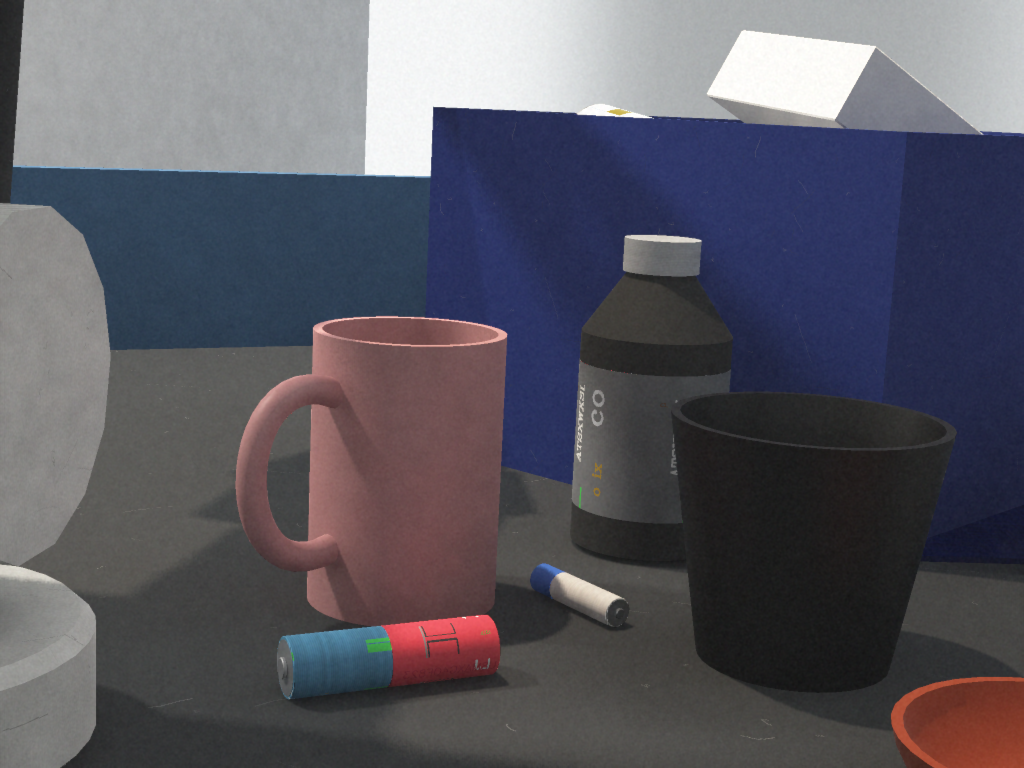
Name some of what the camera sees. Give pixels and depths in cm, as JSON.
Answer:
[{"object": "cup", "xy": [804, 531], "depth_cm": 45.2}, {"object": "battery", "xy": [580, 595], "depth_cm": 52.8}]

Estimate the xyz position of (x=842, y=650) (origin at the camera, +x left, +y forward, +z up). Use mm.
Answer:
(-101, 466, -81)

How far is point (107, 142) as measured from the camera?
4.428m

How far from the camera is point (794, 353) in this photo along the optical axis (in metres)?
0.621

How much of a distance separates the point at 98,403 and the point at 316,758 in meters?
0.112

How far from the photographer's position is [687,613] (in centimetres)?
53.8

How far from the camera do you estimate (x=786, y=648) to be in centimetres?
46.6

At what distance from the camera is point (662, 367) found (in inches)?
22.70

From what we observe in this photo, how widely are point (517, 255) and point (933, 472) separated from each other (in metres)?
0.303

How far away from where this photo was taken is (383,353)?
493mm

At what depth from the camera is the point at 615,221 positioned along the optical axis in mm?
678

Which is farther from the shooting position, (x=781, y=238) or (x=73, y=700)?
(x=781, y=238)

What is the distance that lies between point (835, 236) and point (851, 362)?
0.164 ft

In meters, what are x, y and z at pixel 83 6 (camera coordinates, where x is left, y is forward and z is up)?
(1.197, 4.265, 1.055)

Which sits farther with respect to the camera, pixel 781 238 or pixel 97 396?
pixel 781 238

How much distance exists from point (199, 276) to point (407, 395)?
597 mm

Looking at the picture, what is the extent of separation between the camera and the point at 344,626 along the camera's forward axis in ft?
1.667

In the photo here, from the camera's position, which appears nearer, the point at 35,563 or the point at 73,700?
the point at 73,700
